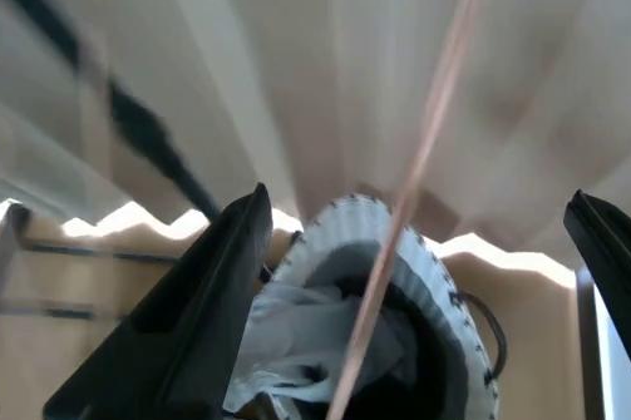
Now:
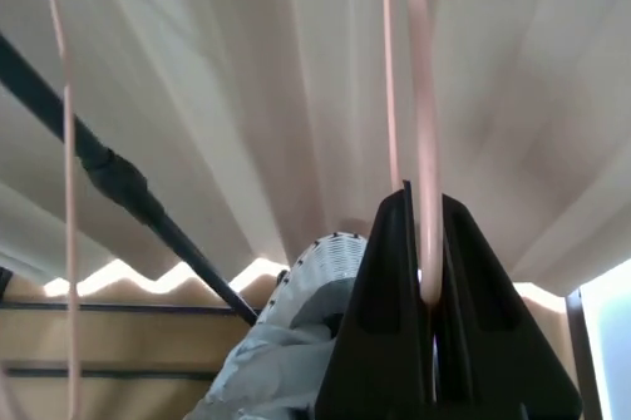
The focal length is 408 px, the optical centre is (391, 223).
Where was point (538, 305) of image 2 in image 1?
[548, 279]
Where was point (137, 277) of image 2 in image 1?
[154, 222]
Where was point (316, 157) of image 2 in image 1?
[341, 116]
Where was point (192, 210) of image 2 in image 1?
[211, 161]
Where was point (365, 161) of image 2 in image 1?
[391, 124]
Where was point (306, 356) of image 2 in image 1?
[319, 316]
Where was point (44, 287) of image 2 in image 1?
[63, 226]
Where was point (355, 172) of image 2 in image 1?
[379, 135]
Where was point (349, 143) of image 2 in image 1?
[376, 104]
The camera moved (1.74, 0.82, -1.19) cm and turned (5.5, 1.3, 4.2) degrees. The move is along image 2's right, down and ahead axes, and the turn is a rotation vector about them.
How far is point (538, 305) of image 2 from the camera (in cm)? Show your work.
In image 1: (548, 279)
Lens distortion: small
Corrected for the turn = (548, 279) rotated by (-5.5, -1.3, -4.2) degrees = (545, 307)
Shift in x = 545 - 538 = 7 px, too small to triangulate
Estimated depth: about 117.3 cm
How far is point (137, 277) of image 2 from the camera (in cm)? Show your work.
In image 1: (154, 222)
Lens distortion: small
Corrected for the turn = (154, 222) rotated by (-5.5, -1.3, -4.2) degrees = (142, 280)
Shift in x = 142 - 137 = 5 px, too small to triangulate
Estimated depth: about 101.9 cm
